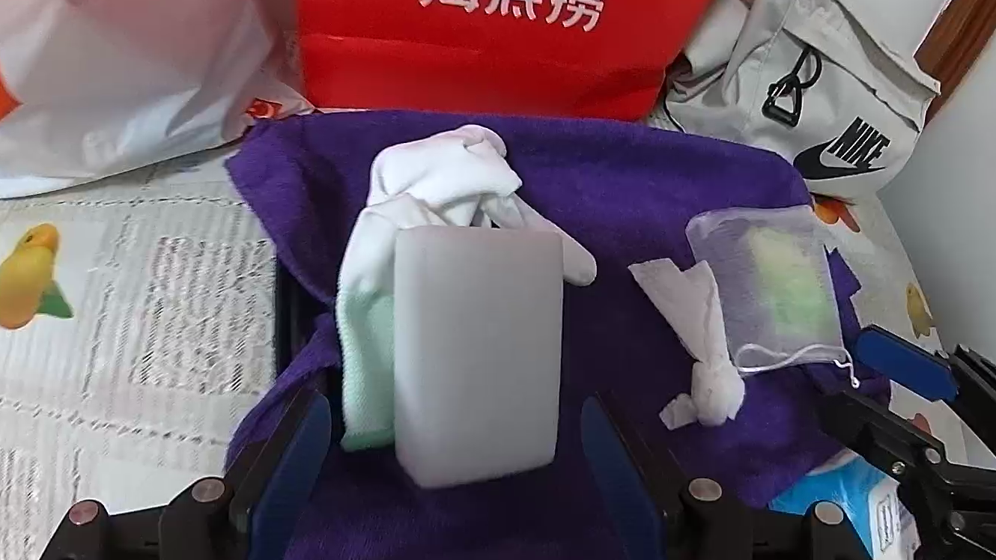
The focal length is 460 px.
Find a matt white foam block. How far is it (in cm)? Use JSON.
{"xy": [478, 298], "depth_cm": 13.6}
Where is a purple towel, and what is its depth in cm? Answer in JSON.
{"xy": [378, 545], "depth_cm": 13.2}
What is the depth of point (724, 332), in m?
0.204
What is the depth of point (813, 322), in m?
0.198
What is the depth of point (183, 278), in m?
0.191
